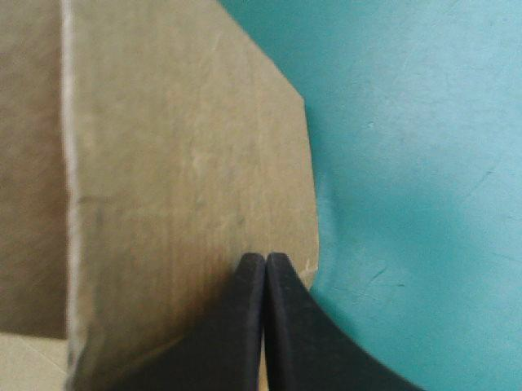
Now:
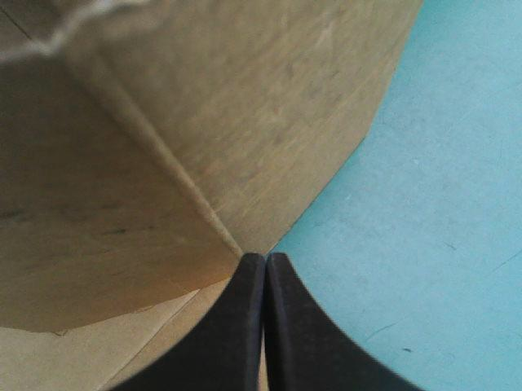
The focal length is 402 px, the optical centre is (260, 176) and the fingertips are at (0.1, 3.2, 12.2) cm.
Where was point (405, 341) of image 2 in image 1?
[399, 279]
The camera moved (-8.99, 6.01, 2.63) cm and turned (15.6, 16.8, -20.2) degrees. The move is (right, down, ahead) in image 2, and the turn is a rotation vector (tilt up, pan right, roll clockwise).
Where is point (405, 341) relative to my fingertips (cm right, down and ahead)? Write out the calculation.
Match in image 1: (399, 279)
Lens distortion: small
Corrected for the turn = (399, 279) rotated by (-15.6, -16.8, 20.2) degrees = (220, 424)
Shift in x = 220 - 405 = -185 px
Pixels from centre = 220 - 260 = -40 px
Depth = (focal length · move right - pixels from centre · move ahead) / shift = (402 · (-8.99) - (-40) · 2.63) / (-185) = (-3613.98 - (-105.2)) / (-185) = -3508.78 / (-185) = 19.0 cm
Right of the camera = (x - centre x) · depth / focal length = (405 - 260) · 19.0 / 402 = 6.9 cm
Down from the camera = (y - centre y) · depth / focal length = (341 - 176) · 19.0 / 402 = 7.8 cm
From the fingertips = (right, down, depth) - fingertips = (6.9, 7.8, 19.0) - (0.1, 3.2, 12.2) = (6.8, 4.6, 6.8) cm
Is that point where the fingertips would close? no
